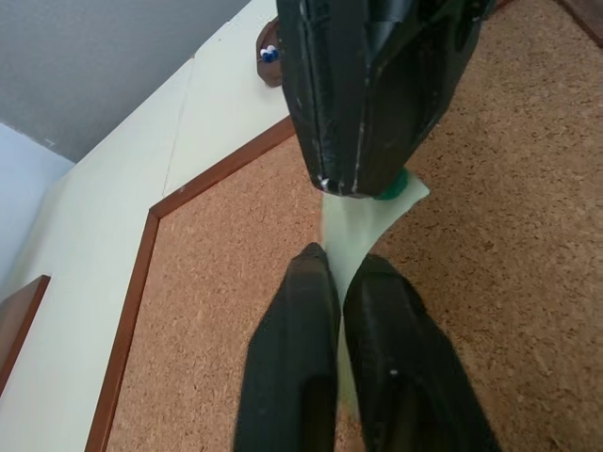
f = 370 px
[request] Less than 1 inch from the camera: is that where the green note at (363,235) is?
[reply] Nope
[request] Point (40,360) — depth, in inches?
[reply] 12.8
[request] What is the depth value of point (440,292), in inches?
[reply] 4.7
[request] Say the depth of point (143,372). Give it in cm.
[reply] 20.1
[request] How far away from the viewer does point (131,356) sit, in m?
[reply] 0.216
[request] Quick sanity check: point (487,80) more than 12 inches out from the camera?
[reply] Nope
